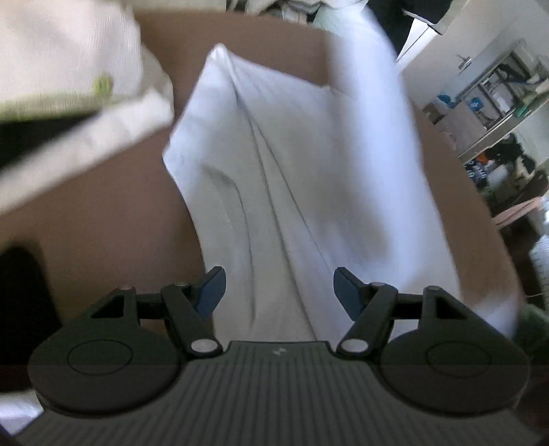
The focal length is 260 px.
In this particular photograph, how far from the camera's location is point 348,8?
83.2cm

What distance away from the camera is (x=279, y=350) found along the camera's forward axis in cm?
6.0

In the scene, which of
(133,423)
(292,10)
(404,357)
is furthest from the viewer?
(292,10)

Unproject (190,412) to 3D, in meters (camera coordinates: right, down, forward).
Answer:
(-0.018, 0.038, 0.039)

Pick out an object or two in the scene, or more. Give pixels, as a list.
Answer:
- brown table (103, 213)
- white garment (309, 178)

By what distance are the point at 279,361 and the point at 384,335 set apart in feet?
0.121

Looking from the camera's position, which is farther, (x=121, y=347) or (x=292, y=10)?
(x=292, y=10)

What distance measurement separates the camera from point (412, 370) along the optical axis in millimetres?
49

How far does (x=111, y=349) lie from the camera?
5.3cm

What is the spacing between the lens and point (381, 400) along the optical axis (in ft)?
0.139

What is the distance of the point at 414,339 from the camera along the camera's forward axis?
61mm

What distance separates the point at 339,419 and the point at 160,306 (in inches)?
3.00

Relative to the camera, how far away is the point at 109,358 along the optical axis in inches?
1.96

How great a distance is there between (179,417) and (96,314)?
5.6cm

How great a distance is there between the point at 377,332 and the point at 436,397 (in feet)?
0.098

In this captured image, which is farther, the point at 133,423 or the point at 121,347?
the point at 121,347

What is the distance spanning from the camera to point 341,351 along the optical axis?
0.198ft

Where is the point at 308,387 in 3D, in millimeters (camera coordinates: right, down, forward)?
(7, 35, 48)
